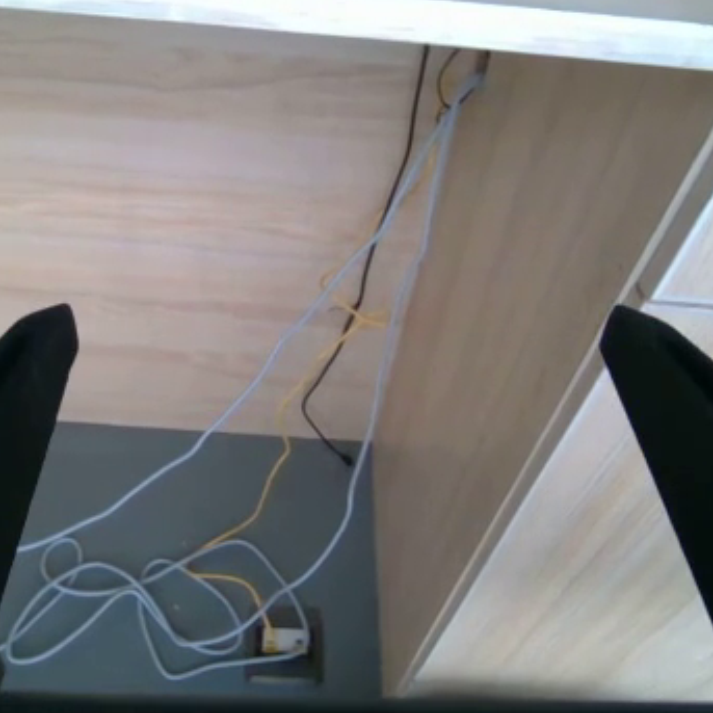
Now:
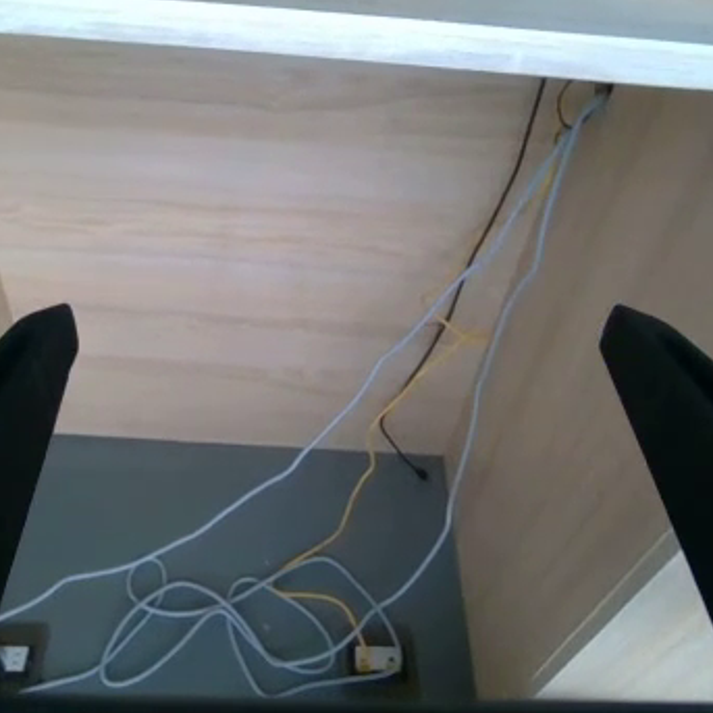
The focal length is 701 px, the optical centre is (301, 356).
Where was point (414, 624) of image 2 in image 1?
[324, 607]
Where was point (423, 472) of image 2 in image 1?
[347, 458]
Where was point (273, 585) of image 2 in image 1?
[186, 566]
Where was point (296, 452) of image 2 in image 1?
[222, 436]
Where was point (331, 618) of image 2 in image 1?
[240, 599]
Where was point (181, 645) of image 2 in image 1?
[89, 624]
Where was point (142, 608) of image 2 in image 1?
[54, 587]
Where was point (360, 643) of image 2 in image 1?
[266, 624]
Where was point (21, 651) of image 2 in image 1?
out of view
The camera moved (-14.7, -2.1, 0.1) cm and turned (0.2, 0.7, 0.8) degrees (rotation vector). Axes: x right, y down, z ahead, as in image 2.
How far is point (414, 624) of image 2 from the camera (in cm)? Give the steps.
Match in image 1: (324, 607)
Lens distortion: small
Without the rotation = (324, 607) rotated by (-0.2, -0.7, -0.8) degrees = (319, 609)
Shift in x = 319 - 414 = -95 px
Pixels from centre = 319 - 301 = 18 px
Depth = (focal length * move right - pixels from centre * move ahead) / shift = (701 * (-14.7) - 18 * 0.1) / (-95) = (-10304.7 - 1.8) / (-95) = -10306.5 / (-95) = 108.5 cm
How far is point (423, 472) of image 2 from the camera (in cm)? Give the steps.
Match in image 1: (347, 458)
Lens distortion: small
Without the rotation = (347, 458) rotated by (-0.2, -0.7, -0.8) degrees = (340, 460)
Shift in x = 340 - 423 = -83 px
Pixels from centre = 340 - 301 = 39 px
Depth = (focal length * move right - pixels from centre * move ahead) / shift = (701 * (-14.7) - 39 * 0.1) / (-83) = (-10304.7 - 3.9) / (-83) = -10308.6 / (-83) = 124.2 cm
